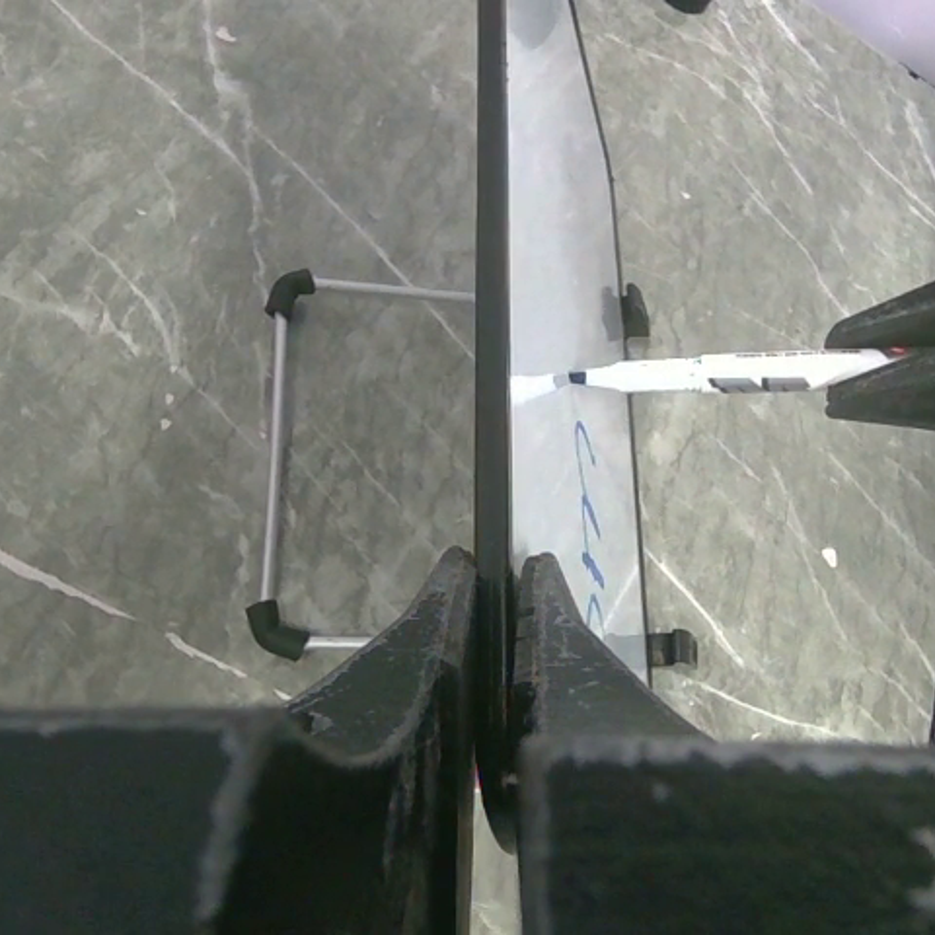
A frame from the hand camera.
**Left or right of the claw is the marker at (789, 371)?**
Right, judging by the image.

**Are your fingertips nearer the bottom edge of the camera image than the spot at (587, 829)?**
No.

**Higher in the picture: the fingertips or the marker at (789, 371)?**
The marker at (789, 371) is higher in the picture.

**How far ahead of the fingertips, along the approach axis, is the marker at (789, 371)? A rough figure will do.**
0.07m from the fingertips.

